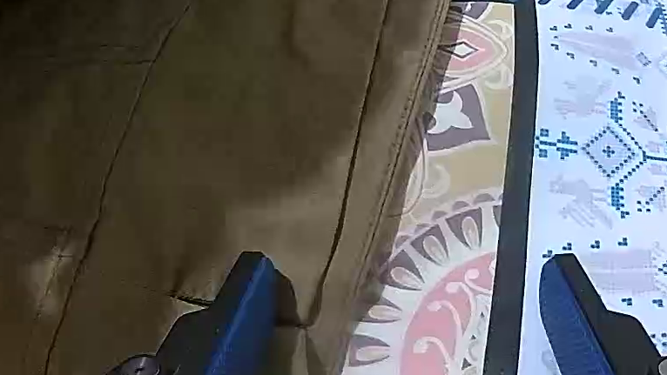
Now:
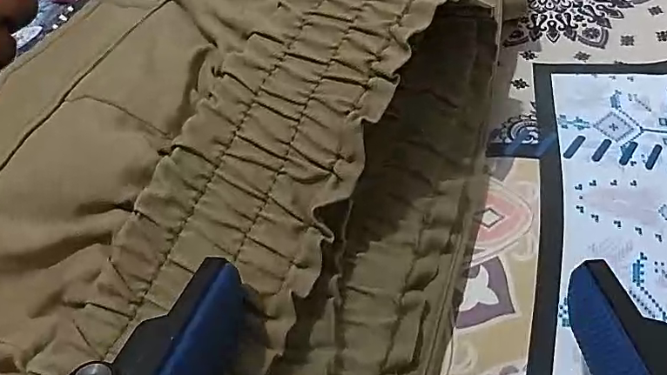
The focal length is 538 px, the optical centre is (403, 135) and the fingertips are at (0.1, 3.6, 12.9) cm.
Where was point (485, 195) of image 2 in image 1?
[457, 30]
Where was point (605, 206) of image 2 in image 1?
[581, 47]
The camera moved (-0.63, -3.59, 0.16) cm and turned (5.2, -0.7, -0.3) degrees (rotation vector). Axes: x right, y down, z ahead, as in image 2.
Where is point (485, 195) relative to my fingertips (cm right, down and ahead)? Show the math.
In image 1: (457, 30)
Lens distortion: small
With the camera's turn undone = (457, 30) rotated by (-5.2, 0.7, 0.3) degrees = (463, 80)
Shift in y = 80 - 195 = -115 px
Pixels from centre = 80 - 135 = -55 px
Depth = (focal length * move down - pixels from centre * move ahead) / shift = (538 * (-3.59) - (-55) * 0.16) / (-115) = (-1931.42 - (-8.8)) / (-115) = -1922.62 / (-115) = 16.7 cm
Right of the camera = (x - centre x) * depth / focal length = (485 - 403) * 16.7 / 538 = 2.5 cm
Down from the camera = (y - centre y) * depth / focal length = (195 - 135) * 16.7 / 538 = 1.9 cm
Offset = (right, down, depth) - fingertips = (2.5, 1.9, 16.7) - (0.1, 3.6, 12.9) = (2.4, -1.7, 3.8) cm
Between the fingers? no
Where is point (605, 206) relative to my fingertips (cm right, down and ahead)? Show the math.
In image 1: (581, 47)
Lens distortion: too large to triangulate
Estimated depth ≈ 16.5 cm
Right of the camera ≈ 6.6 cm
Down from the camera ≈ 2.3 cm
Offset = (right, down, depth) - fingertips = (6.6, 2.3, 16.5) - (0.1, 3.6, 12.9) = (6.5, -1.3, 3.6) cm
Between the fingers? no
